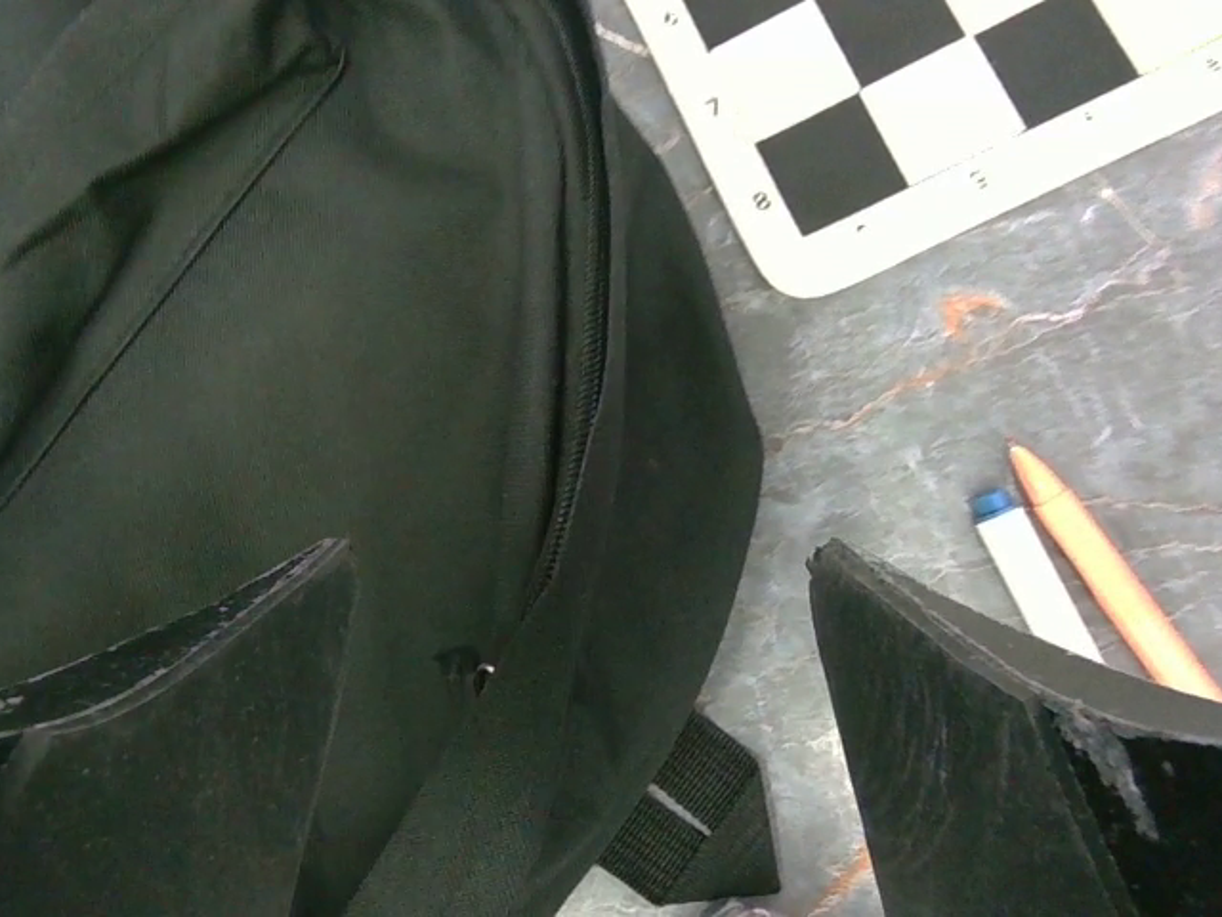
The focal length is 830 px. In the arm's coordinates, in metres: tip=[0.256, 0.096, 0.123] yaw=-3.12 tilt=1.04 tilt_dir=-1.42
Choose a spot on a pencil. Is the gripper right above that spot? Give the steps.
Pencil: pixel (1144, 625)
Going straight down, the gripper lands at: (645, 562)
Offset right in the image ≈ 0.134 m
Offset up in the image ≈ -0.017 m
Image right, in the arm's axes = (cos(yaw), sin(yaw)) = (cos(-3.12), sin(-3.12)) = (-1.000, -0.022)
Image up, in the arm's axes = (-sin(yaw), cos(yaw)) = (0.022, -1.000)
Move = offset right · image right + offset up · image up = 0.134 · (-1.000, -0.022) + (-0.017) · (0.022, -1.000) = (-0.134, 0.014) m
Goal = tip + move = (0.256, 0.096) + (-0.134, 0.014) = (0.122, 0.110) m
Distance to move = √((-0.134)² + 0.014²) = 0.135 m
Lined up (within 0.02 m)? 0.135 ≥ 0.02, so no
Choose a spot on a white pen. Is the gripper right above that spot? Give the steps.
White pen: pixel (1009, 535)
Going straight down, the gripper lands at: (645, 562)
Offset right in the image ≈ 0.100 m
Offset up in the image ≈ 0.008 m
Image right, in the arm's axes = (cos(yaw), sin(yaw)) = (cos(-3.12), sin(-3.12)) = (-1.000, -0.022)
Image up, in the arm's axes = (-sin(yaw), cos(yaw)) = (0.022, -1.000)
Move = offset right · image right + offset up · image up = 0.100 · (-1.000, -0.022) + 0.008 · (0.022, -1.000) = (-0.100, -0.010) m
Goal = tip + move = (0.256, 0.096) + (-0.100, -0.010) = (0.156, 0.086) m
Distance to move = √((-0.100)² + (-0.010)²) = 0.100 m
Lined up (within 0.02 m)? 0.100 ≥ 0.02, so no
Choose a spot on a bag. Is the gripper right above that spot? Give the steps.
Bag: pixel (254, 291)
Going straight down, the gripper lands at: (645, 562)
Offset right in the image ≈ -0.105 m
Offset up in the image ≈ 0.074 m
Image right, in the arm's axes = (cos(yaw), sin(yaw)) = (cos(-3.12), sin(-3.12)) = (-1.000, -0.022)
Image up, in the arm's axes = (-sin(yaw), cos(yaw)) = (0.022, -1.000)
Move = offset right · image right + offset up · image up = -0.105 · (-1.000, -0.022) + 0.074 · (0.022, -1.000) = (0.107, -0.072) m
Goal = tip + move = (0.256, 0.096) + (0.107, -0.072) = (0.363, 0.024) m
Distance to move = √(0.107² + (-0.072)²) = 0.129 m
Lined up (within 0.02 m)? 0.129 ≥ 0.02, so no
